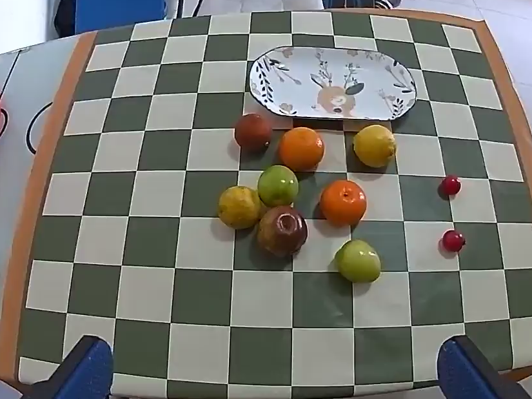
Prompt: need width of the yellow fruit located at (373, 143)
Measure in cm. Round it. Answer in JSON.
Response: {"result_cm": 6}

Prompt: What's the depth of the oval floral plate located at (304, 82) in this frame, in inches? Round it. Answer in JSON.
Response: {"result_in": 25}

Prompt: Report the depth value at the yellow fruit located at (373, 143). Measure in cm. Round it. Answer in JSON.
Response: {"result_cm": 54}

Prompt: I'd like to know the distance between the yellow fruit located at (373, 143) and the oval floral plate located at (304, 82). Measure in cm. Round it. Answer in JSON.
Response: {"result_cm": 17}

